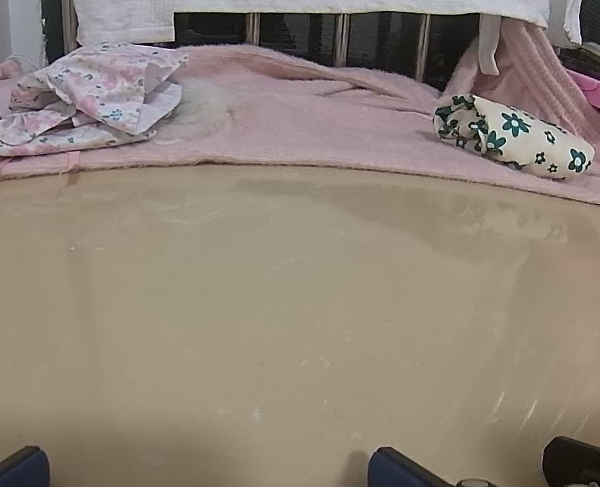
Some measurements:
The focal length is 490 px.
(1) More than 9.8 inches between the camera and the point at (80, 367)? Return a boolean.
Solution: False
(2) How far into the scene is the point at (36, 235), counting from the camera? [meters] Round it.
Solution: 0.27
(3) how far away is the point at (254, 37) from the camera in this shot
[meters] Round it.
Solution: 0.65
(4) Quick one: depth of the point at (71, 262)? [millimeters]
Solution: 244
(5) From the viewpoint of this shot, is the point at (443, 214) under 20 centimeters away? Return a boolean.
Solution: False
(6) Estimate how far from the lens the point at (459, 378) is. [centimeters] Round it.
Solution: 20
